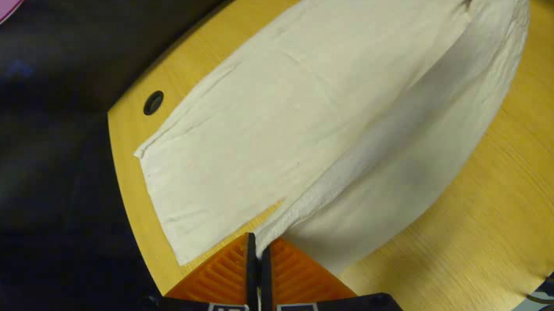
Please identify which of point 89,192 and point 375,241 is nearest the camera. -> Point 375,241.
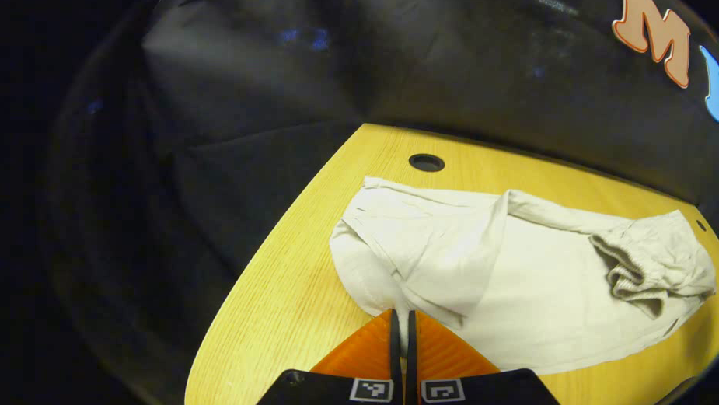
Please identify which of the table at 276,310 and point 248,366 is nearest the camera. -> Point 248,366.
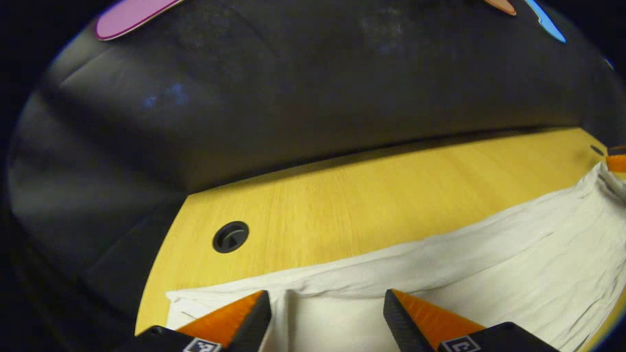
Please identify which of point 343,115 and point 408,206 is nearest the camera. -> Point 408,206.
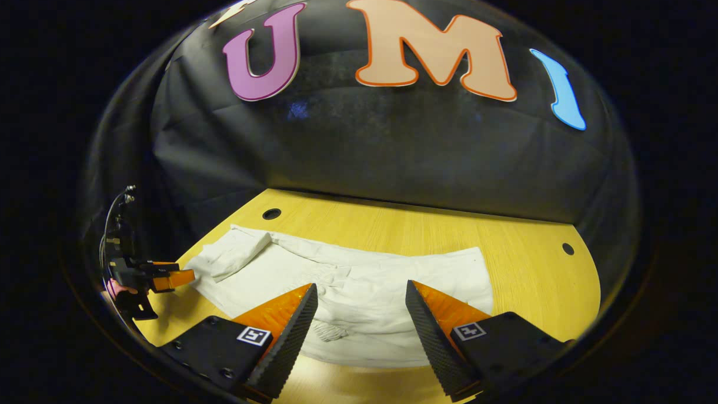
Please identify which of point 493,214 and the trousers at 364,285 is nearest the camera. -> The trousers at 364,285.
